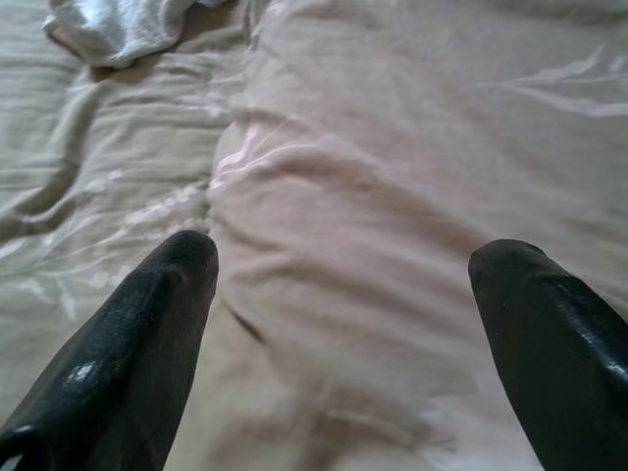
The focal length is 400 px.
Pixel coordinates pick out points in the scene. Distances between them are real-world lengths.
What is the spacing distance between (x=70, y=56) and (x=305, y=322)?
1.296 feet

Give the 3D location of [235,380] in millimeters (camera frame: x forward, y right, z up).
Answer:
(180, -38, -66)

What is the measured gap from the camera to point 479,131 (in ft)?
0.839

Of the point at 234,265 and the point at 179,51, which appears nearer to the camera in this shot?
the point at 234,265

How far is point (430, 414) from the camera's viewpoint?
16.7cm

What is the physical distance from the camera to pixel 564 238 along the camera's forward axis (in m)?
0.215

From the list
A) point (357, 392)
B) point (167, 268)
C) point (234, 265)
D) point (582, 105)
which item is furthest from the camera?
point (582, 105)

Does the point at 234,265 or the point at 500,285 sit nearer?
the point at 500,285

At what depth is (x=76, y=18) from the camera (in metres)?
0.391

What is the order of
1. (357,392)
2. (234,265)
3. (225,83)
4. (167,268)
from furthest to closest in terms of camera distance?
1. (225,83)
2. (234,265)
3. (357,392)
4. (167,268)

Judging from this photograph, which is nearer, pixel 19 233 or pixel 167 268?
pixel 167 268

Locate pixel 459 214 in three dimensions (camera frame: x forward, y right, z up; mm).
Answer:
(218, 78, 11)

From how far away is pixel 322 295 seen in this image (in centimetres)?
19.0

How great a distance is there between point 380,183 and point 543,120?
0.432 feet

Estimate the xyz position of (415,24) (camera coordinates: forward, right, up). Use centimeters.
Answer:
(31.0, 7.7, 16.7)

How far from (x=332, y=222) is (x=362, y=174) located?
3.7 centimetres

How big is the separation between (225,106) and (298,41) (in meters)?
0.124

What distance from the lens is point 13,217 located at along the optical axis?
0.309 m

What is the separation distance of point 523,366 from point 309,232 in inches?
5.63

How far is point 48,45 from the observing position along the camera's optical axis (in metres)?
0.399

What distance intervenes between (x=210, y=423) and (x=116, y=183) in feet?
0.802

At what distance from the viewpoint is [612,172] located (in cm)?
24.4

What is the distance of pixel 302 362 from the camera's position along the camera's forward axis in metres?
0.173
